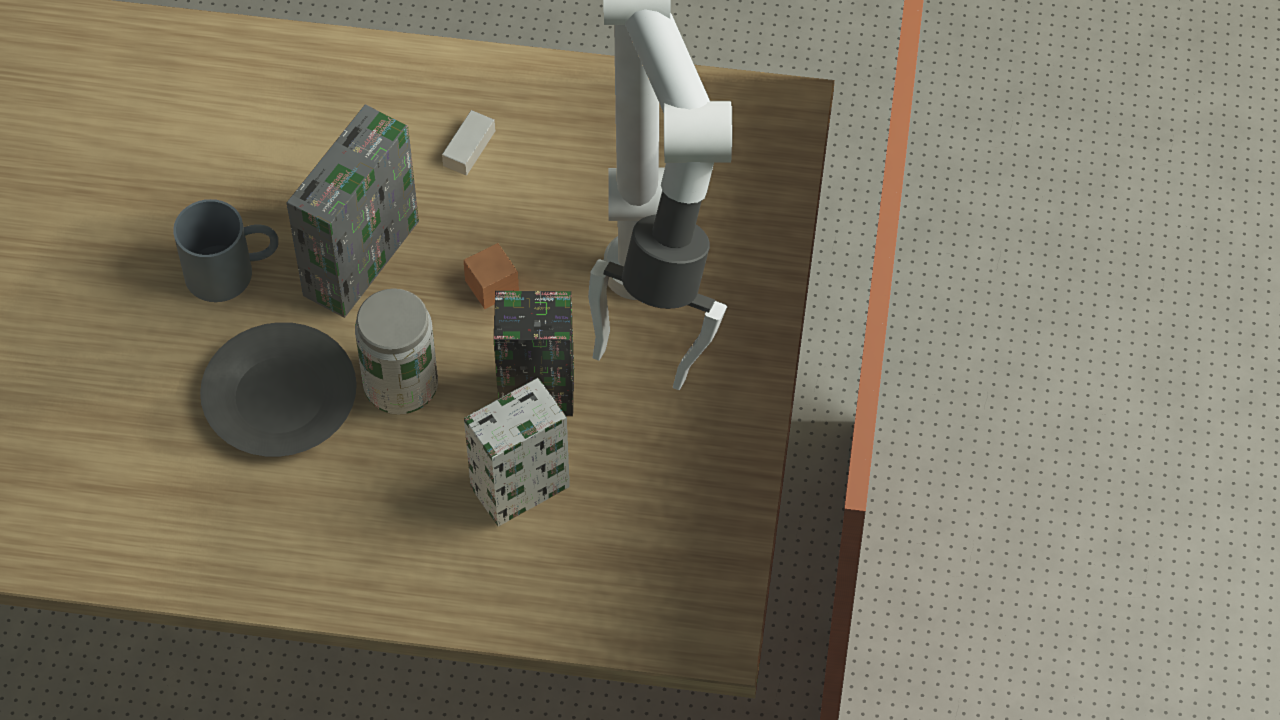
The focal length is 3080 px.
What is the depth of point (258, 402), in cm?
349.8
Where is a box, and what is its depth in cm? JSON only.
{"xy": [468, 142], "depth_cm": 365.8}
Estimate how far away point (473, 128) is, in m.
3.668
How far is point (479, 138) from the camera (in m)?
3.661
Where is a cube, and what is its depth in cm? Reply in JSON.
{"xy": [490, 274], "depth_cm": 353.7}
